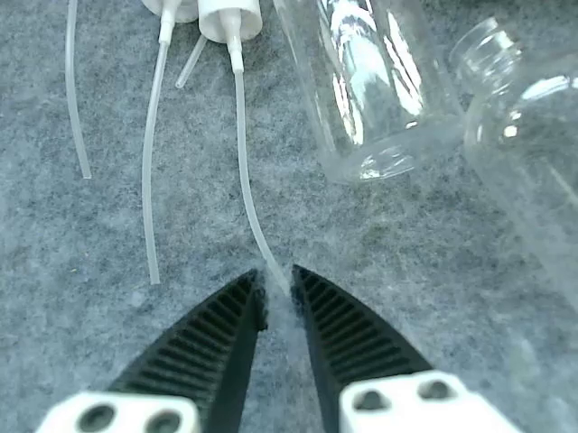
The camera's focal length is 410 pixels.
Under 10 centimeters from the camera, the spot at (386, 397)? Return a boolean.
true
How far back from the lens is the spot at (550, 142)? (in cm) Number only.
13.3
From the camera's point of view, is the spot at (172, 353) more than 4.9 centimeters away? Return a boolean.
true
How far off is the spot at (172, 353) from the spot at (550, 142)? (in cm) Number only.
13.1
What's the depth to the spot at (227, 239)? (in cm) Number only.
15.1
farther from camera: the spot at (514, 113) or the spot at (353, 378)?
spot at (514, 113)
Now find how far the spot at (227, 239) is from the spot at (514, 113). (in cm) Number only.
10.8
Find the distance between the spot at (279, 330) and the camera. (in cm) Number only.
14.1
